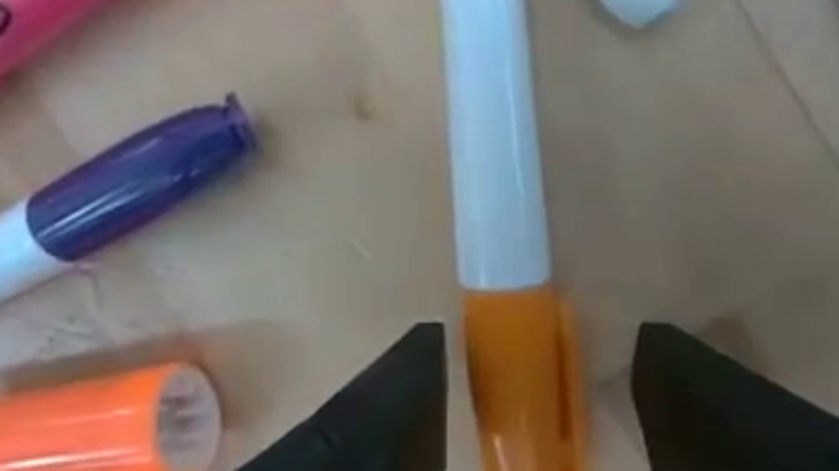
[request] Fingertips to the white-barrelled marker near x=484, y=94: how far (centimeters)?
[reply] 3.8 cm
